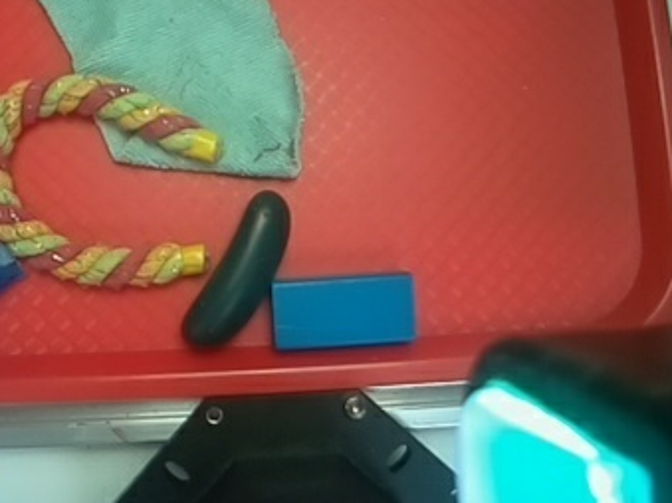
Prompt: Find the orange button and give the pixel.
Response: I can't tell, because I don't see any orange button.

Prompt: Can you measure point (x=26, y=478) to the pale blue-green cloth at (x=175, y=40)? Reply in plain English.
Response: I get 20.9 centimeters.

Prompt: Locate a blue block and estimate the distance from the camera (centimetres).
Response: (x=341, y=307), 29.0 centimeters

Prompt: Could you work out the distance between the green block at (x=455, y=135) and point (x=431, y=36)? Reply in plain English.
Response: I'd need a view that shows the green block, and this one doesn't.

